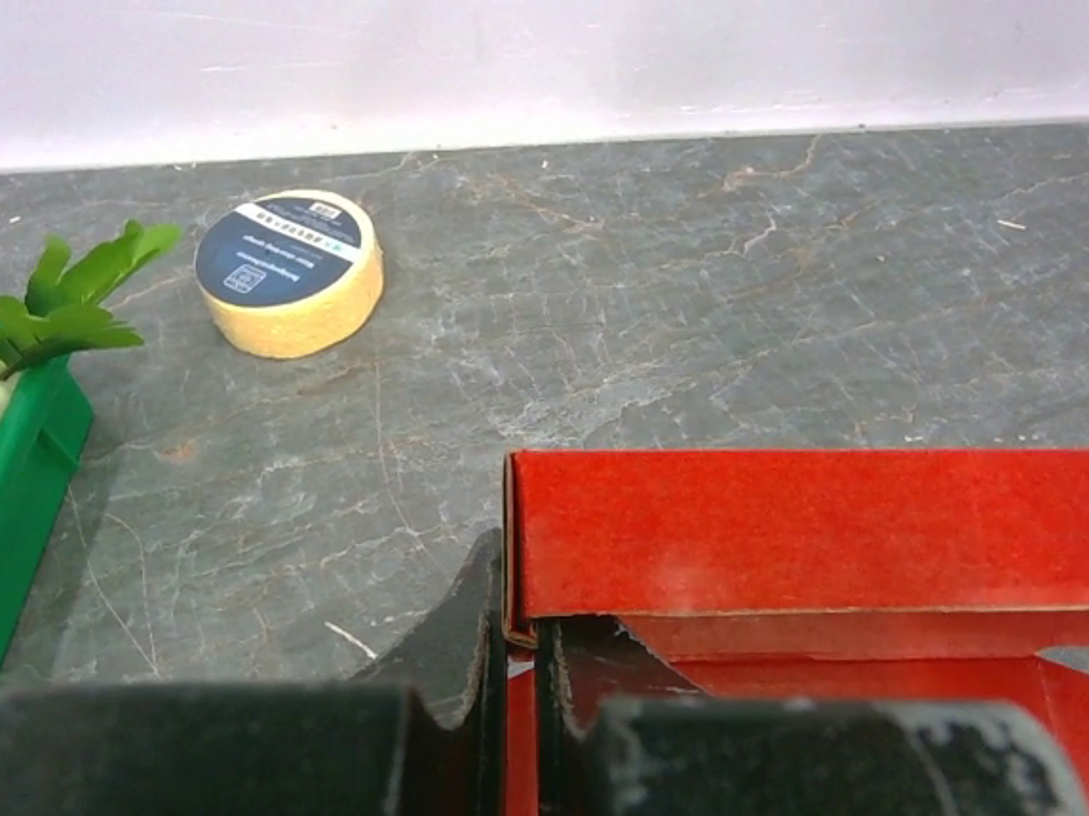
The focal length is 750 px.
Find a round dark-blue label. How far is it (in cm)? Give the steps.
Location: (282, 248)
Edges: (197, 264), (360, 237)
Size in pixels = sqrt((360 - 197)^2 + (264 - 237)^2) = 165 px
Actual size ≈ 9.2 cm
Distance from the camera = focal length * actual size / size in pixels = 750 * 9.2 / 165 = 41.8 cm
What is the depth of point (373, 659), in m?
0.324
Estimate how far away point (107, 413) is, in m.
0.405
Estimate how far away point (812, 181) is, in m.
0.523
